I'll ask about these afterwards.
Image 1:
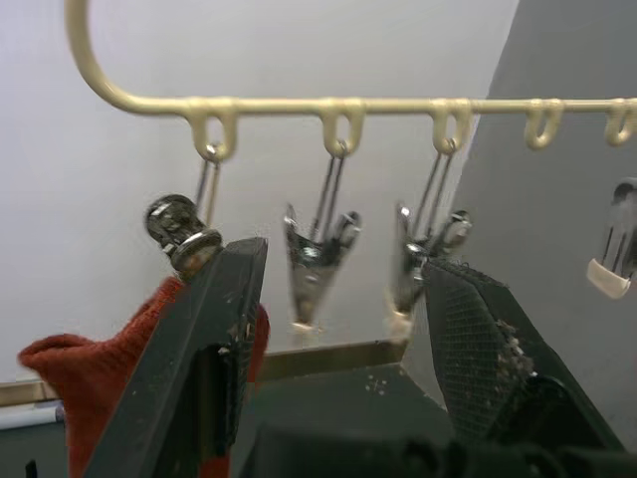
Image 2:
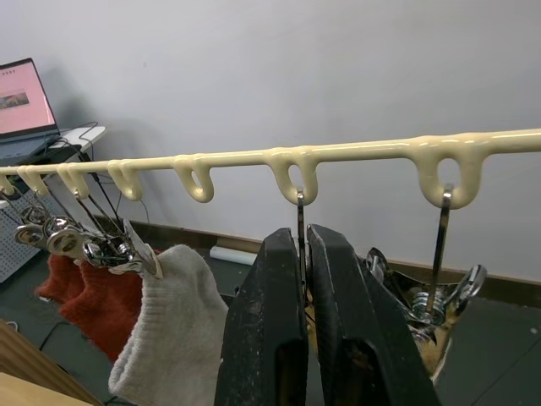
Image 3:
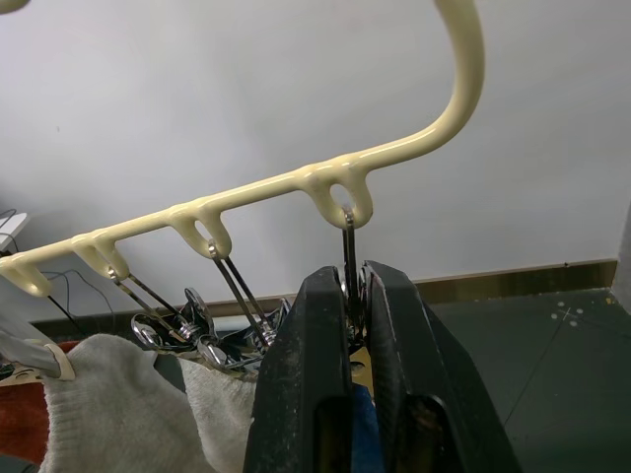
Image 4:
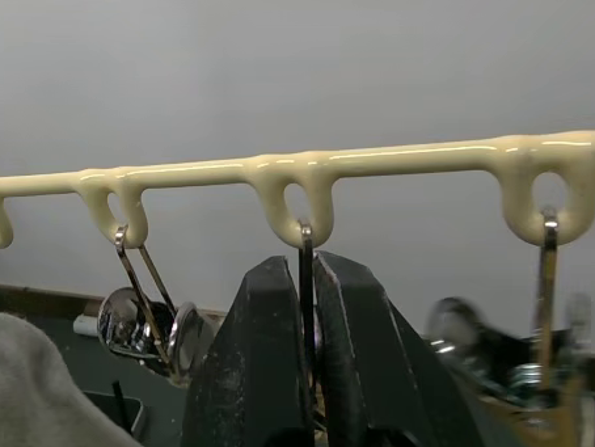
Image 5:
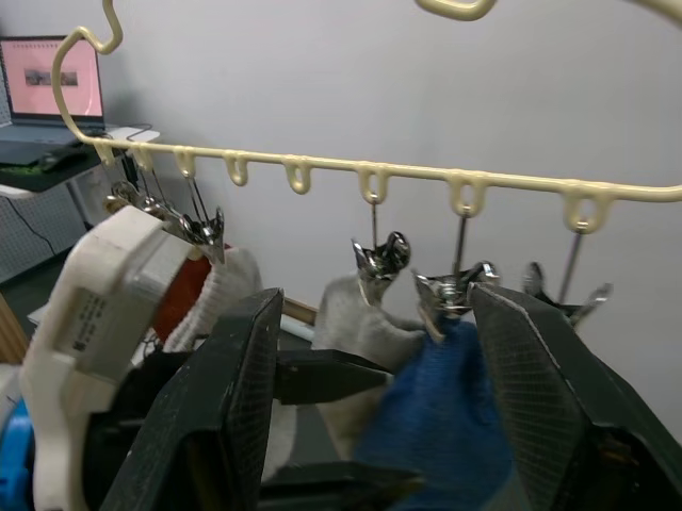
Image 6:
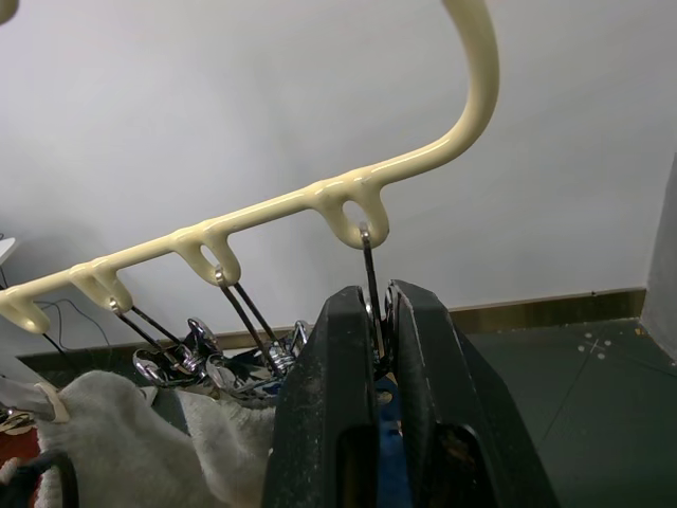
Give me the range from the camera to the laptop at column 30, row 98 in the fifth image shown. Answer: 103.1 cm.
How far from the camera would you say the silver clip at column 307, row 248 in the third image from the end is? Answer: 11.1 cm.
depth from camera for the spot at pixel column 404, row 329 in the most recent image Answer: That's 8.3 cm.
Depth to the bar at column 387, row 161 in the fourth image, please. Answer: It's roughly 11.6 cm from the lens.
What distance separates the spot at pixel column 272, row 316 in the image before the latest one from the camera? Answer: Its depth is about 9.4 cm.
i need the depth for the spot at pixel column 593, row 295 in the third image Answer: About 99.0 cm from the camera.
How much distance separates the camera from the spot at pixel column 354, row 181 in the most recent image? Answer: It's roughly 11.3 cm from the lens.
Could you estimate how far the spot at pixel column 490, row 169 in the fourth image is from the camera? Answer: It's about 11.4 cm away.
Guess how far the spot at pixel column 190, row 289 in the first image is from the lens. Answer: Depth: 7.5 cm.
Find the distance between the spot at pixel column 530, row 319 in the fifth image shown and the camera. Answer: I'd say 7.8 cm.
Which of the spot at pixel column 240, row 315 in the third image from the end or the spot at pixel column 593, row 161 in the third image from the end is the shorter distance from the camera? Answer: The spot at pixel column 240, row 315 in the third image from the end is closest.
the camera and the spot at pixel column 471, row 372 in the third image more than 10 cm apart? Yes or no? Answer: no
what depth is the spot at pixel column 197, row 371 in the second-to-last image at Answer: I'd estimate 7.1 cm.
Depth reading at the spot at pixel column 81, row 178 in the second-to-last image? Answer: Estimated at 95.1 cm.
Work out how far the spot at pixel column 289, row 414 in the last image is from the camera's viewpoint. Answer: Its depth is about 6.4 cm.
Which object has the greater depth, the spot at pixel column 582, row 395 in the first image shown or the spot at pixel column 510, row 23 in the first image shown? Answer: Probably the spot at pixel column 510, row 23 in the first image shown.
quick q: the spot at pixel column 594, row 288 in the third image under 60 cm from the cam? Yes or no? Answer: no
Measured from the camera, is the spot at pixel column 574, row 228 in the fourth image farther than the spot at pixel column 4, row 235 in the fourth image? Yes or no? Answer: no
